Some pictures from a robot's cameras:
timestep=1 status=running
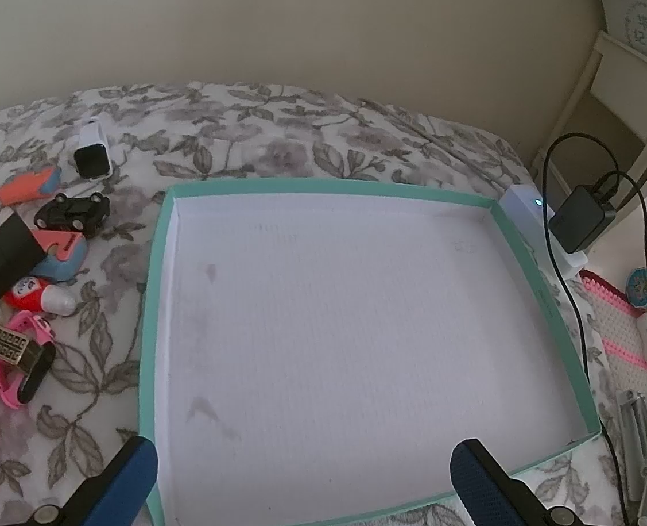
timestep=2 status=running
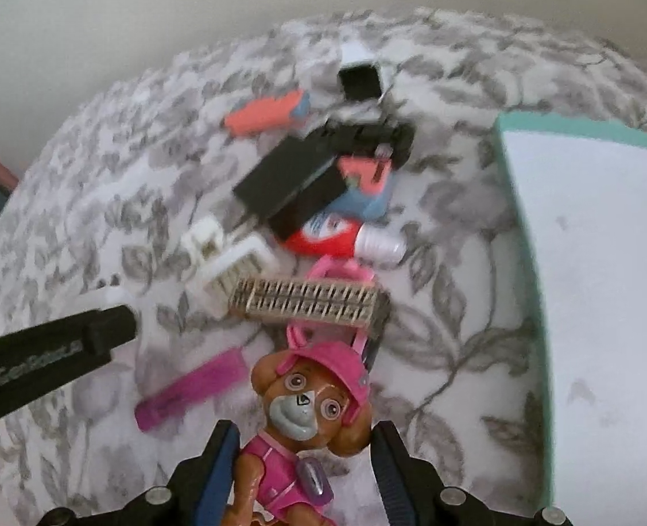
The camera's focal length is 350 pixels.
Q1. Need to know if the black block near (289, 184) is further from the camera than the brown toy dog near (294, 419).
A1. Yes

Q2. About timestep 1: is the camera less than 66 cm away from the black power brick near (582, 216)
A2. Yes

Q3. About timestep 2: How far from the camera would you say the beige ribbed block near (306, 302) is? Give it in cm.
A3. 15.7 cm

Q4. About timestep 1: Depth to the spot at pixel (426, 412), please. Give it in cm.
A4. 19.3 cm

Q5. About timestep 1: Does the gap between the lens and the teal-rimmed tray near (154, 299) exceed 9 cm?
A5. Yes

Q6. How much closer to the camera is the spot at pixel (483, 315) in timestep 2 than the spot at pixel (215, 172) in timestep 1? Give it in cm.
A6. 14.2 cm

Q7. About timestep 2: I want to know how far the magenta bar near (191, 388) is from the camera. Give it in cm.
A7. 17.6 cm

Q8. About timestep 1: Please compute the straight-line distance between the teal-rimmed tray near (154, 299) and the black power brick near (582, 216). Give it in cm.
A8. 36.1 cm

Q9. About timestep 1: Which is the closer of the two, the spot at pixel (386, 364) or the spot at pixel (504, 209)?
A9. The spot at pixel (386, 364)

